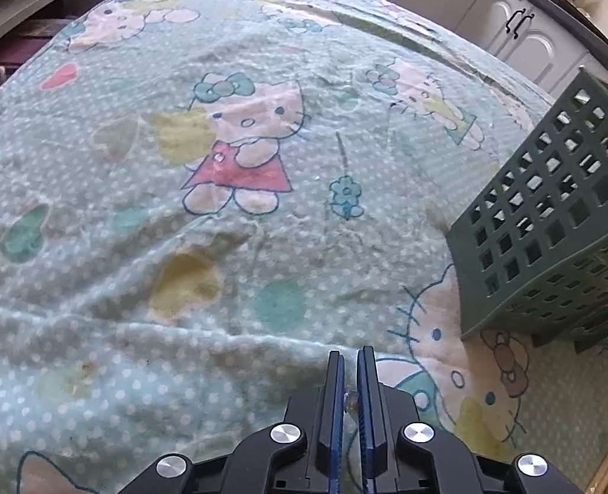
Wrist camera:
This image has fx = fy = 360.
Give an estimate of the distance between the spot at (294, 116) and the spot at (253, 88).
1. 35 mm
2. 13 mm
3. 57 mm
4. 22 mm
1.
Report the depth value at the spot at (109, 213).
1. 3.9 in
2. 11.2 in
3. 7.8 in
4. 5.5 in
4.
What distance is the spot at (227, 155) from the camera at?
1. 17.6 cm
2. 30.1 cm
1.
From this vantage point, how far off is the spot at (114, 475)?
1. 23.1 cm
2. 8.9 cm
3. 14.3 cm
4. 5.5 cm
2.
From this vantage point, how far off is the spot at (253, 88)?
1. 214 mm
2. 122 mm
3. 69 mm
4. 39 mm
1.
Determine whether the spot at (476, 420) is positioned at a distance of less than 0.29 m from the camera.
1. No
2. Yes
2.
